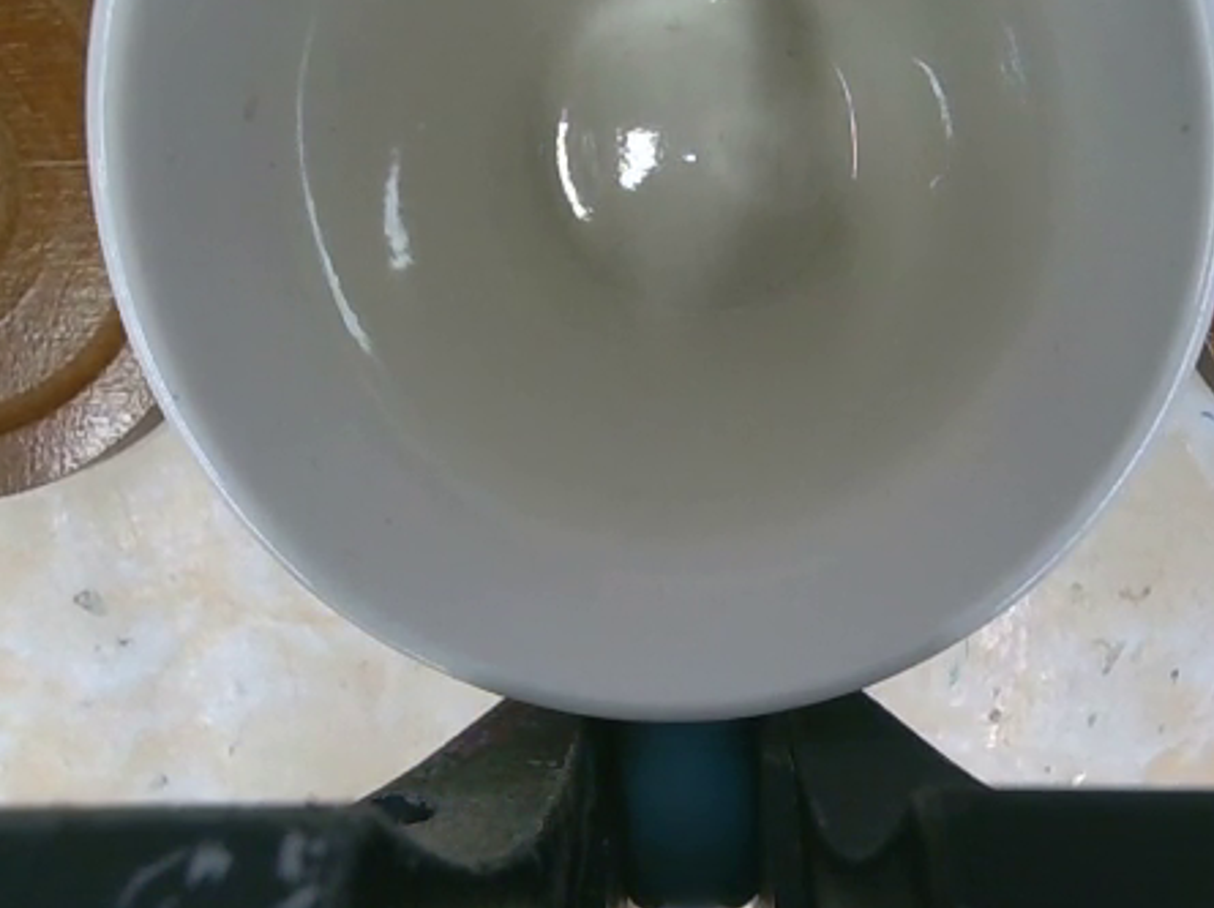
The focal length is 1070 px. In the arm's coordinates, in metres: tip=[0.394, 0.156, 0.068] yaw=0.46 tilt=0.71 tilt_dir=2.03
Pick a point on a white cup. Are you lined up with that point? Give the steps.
White cup: at (667, 211)
Where the gripper would land if it went straight down: (704, 595)
Gap right in the picture: about -0.004 m
Gap up in the picture: about 0.052 m
Picture right, in the arm's axes = (cos(yaw), sin(yaw)) = (cos(0.46), sin(0.46)) = (0.896, 0.444)
Picture up, in the arm's axes = (-sin(yaw), cos(yaw)) = (-0.444, 0.896)
Move = gap right * picture right + gap up * picture up = -0.004 * (0.896, 0.444) + 0.052 * (-0.444, 0.896) = (-0.027, 0.045) m
Goal = tip + move = (0.394, 0.156) + (-0.027, 0.045) = (0.367, 0.201) m
Distance to move = sqrt((-0.027)^2 + 0.045^2) = 0.052 m
Lined up (within 0.02 m)? 0.052 >= 0.02, so no
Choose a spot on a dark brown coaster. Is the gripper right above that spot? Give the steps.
Dark brown coaster: at (1, 380)
Where the gripper would land if it went straight down: (704, 595)
Gap right in the picture: about -0.120 m
Gap up in the picture: about 0.026 m
Picture right, in the arm's axes = (cos(yaw), sin(yaw)) = (cos(0.46), sin(0.46)) = (0.896, 0.444)
Picture up, in the arm's axes = (-sin(yaw), cos(yaw)) = (-0.444, 0.896)
Move = gap right * picture right + gap up * picture up = -0.120 * (0.896, 0.444) + 0.026 * (-0.444, 0.896) = (-0.119, -0.030) m
Goal = tip + move = (0.394, 0.156) + (-0.119, -0.030) = (0.275, 0.126) m
Distance to move = sqrt((-0.119)^2 + (-0.030)^2) = 0.123 m
Lined up (within 0.02 m)? 0.123 >= 0.02, so no
